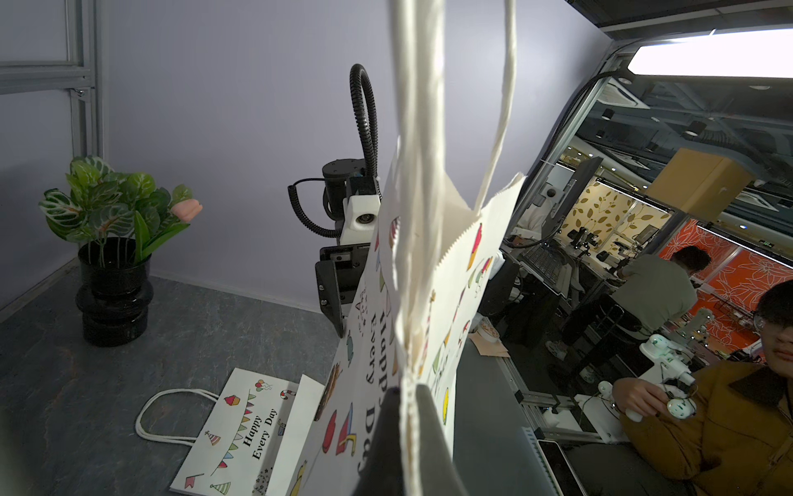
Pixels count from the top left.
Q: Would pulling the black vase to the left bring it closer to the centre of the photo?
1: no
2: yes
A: 1
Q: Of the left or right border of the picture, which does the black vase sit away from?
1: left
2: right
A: 2
